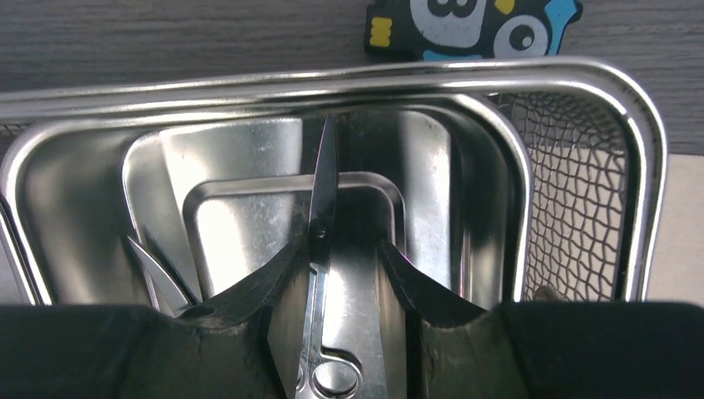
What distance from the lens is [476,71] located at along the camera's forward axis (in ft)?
0.255

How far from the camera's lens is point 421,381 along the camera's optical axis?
61mm

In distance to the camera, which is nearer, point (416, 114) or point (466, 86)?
point (466, 86)

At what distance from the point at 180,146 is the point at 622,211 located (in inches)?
5.66

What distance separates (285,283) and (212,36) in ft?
0.340

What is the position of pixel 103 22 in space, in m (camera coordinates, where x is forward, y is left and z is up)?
(0.140, 0.096, 0.071)

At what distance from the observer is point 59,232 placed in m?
0.124

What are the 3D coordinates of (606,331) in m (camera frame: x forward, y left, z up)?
(0.033, -0.024, -0.012)

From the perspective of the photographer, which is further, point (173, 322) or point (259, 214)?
point (259, 214)

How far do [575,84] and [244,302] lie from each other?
3.35 inches

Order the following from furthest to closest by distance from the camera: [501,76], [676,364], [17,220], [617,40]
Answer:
[617,40]
[17,220]
[501,76]
[676,364]

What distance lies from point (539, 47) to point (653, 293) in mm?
126

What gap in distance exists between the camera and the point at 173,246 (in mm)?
157

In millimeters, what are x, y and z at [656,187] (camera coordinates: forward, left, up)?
(77, -67, 4)

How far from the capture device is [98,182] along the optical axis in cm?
13.8

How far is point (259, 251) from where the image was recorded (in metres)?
0.156

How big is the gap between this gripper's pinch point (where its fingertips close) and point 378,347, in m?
0.053

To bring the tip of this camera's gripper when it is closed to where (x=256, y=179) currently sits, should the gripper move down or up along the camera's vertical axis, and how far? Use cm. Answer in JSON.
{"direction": "up", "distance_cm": 2.8}

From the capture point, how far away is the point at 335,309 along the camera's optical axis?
0.521 ft

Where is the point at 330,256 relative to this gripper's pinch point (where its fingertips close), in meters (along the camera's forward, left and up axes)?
(0.001, 0.004, -0.004)

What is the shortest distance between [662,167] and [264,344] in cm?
8.9

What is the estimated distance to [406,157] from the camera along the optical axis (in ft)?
0.440

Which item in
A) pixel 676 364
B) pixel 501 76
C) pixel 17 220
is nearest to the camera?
pixel 676 364

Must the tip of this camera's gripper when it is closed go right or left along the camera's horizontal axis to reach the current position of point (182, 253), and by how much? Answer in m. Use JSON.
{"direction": "left", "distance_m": 0.070}

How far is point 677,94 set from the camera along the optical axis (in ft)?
0.442
